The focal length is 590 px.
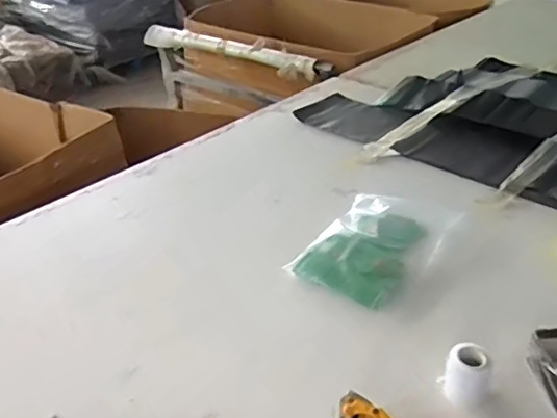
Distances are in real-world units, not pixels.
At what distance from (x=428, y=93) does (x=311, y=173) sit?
1.915 feet

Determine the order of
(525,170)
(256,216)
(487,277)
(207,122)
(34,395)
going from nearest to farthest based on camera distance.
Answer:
1. (34,395)
2. (487,277)
3. (256,216)
4. (525,170)
5. (207,122)

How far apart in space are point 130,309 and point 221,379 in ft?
0.681

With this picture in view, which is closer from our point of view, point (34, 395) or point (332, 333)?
point (34, 395)

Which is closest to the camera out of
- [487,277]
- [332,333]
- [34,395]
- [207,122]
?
[34,395]

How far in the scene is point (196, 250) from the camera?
1.069 meters

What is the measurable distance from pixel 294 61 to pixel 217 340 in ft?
4.800

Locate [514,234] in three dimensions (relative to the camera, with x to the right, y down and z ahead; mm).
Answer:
(442, 47, 1105)

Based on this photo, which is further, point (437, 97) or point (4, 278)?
point (437, 97)

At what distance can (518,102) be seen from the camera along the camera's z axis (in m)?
1.690

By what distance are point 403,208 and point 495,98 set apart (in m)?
0.758

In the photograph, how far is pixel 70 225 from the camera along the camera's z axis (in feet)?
3.765

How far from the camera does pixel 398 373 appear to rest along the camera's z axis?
85.2cm

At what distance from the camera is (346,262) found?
40.45 inches

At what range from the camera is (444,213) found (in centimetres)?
114.5

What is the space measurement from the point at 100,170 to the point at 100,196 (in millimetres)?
412

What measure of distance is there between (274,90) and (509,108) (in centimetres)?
99.8

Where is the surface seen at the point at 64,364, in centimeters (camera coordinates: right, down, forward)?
(-30.6, 22.2, 85.1)

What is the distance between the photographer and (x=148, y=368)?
84.7 cm

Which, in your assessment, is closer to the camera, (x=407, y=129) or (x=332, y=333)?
(x=332, y=333)

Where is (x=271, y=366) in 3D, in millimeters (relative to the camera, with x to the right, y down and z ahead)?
(-10, 227, 859)

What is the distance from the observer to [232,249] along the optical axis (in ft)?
3.561

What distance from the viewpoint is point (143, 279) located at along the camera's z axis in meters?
0.997
